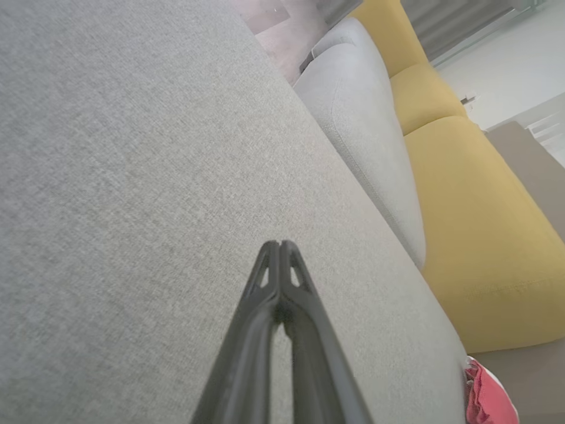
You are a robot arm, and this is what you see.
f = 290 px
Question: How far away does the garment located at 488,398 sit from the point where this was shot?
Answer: 42.6cm

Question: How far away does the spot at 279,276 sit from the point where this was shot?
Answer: 8.3cm

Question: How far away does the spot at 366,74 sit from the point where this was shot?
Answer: 121.3cm

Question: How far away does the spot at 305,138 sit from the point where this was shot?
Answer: 33.7cm

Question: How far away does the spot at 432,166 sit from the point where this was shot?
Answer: 130.5cm

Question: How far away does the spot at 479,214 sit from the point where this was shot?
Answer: 94.0cm

